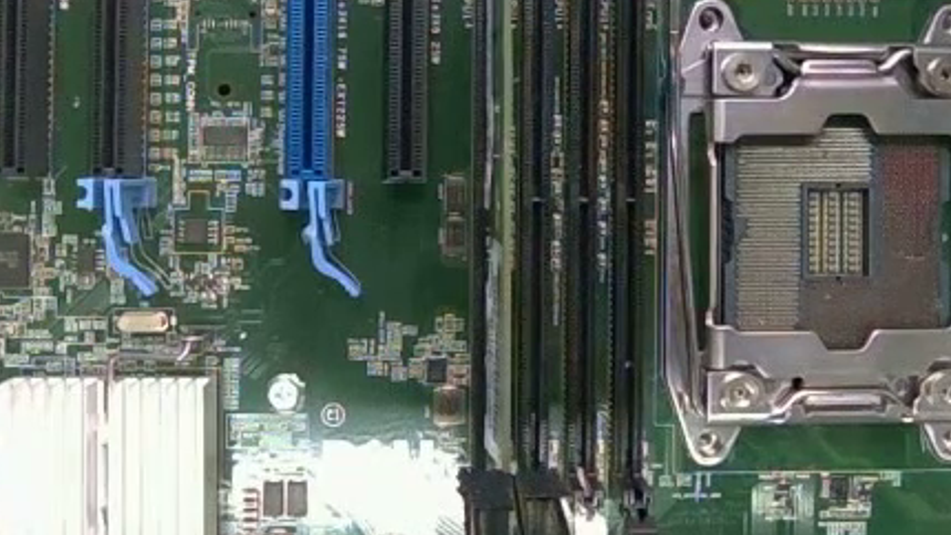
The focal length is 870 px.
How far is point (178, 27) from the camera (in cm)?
19.0
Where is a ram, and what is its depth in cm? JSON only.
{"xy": [507, 127], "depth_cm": 19.0}
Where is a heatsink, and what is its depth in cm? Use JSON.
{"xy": [102, 476], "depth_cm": 17.9}
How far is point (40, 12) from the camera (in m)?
0.187
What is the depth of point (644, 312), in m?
0.191
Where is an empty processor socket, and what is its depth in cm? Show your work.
Pixel: (843, 222)
Edge pixels: (843, 423), (848, 45)
Apparent size = sqrt((848 - 843)^2 + (423 - 45)^2) = 378 px
True size: about 8.3 cm
Depth = focal length * true size / apparent size = 870 * 8.3 / 378 = 19.1 cm
